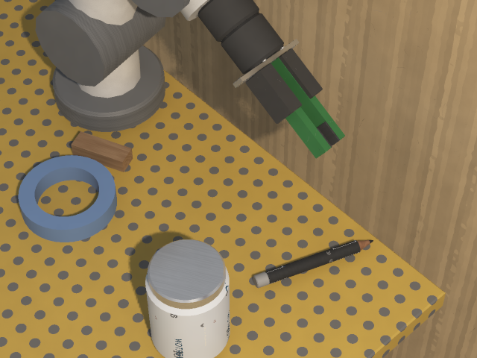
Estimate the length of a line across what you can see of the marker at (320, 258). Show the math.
Physical span ≈ 14.9 cm
Edge pixels: (254, 282), (372, 240)
Span in the image = √((372 - 254)² + (282 - 240)²) = 125 px
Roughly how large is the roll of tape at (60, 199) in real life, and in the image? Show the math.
Physical span ≈ 11.2 cm
Edge pixels: (20, 208), (115, 189)
Span in the image = √((115 - 20)² + (208 - 189)²) = 97 px
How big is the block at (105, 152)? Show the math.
Physical span ≈ 7.5 cm
Edge pixels: (73, 142), (130, 161)
Span in the image = √((130 - 73)² + (161 - 142)²) = 60 px
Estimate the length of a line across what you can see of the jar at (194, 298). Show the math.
Physical span ≈ 8.3 cm
Edge pixels: (147, 299), (229, 298)
Span in the image = √((229 - 147)² + (299 - 298)²) = 82 px
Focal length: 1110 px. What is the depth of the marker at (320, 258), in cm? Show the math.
Distance from the camera = focal length × physical span / span in the image = 1110 × 14.9 / 125 = 132.3 cm
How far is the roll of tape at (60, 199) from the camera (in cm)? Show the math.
Distance from the camera = focal length × physical span / span in the image = 1110 × 11.2 / 97 = 128.2 cm
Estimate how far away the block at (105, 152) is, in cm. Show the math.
Distance from the camera = focal length × physical span / span in the image = 1110 × 7.5 / 60 = 138.8 cm
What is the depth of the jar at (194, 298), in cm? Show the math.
Distance from the camera = focal length × physical span / span in the image = 1110 × 8.3 / 82 = 112.4 cm
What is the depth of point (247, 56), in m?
1.211
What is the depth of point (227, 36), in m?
1.215
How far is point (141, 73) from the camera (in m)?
1.428
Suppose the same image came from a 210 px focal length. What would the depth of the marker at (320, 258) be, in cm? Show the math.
Distance from the camera = focal length × physical span / span in the image = 210 × 14.9 / 125 = 25.0 cm
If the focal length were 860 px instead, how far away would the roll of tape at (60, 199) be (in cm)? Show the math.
Distance from the camera = focal length × physical span / span in the image = 860 × 11.2 / 97 = 99.3 cm
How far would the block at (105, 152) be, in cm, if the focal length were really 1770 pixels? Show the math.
Distance from the camera = focal length × physical span / span in the image = 1770 × 7.5 / 60 = 221.2 cm
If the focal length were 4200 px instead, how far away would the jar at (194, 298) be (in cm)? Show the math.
Distance from the camera = focal length × physical span / span in the image = 4200 × 8.3 / 82 = 425.1 cm
